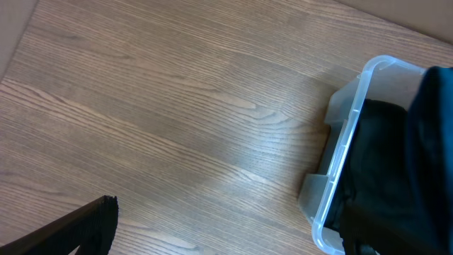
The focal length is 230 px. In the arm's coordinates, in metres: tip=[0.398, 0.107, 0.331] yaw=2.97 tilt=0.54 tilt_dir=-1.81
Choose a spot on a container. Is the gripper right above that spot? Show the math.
Container: pixel (389, 78)
Going straight down, the gripper lands at: (220, 161)
Offset right in the picture ≈ 0.253 m
Offset up in the picture ≈ 0.131 m
Picture right, in the arm's axes = (cos(yaw), sin(yaw)) = (cos(2.97), sin(2.97)) = (-0.985, 0.171)
Picture up, in the arm's axes = (-sin(yaw), cos(yaw)) = (-0.171, -0.985)
Move = offset right × picture right + offset up × picture up = 0.253 × (-0.985, 0.171) + 0.131 × (-0.171, -0.985) = (-0.272, -0.086) m
New position = tip + move = (0.398, 0.107) + (-0.272, -0.086) = (0.126, 0.021) m
Distance to move = √((-0.272)² + (-0.086)²) = 0.285 m
Lined up (within 0.02 m)? 0.285 ≥ 0.02, so no
